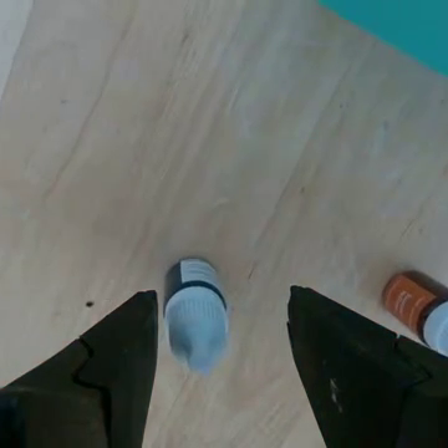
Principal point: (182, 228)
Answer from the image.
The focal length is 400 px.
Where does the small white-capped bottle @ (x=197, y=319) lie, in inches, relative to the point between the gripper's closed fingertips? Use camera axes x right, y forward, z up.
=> (-0.3, -0.4, -0.1)
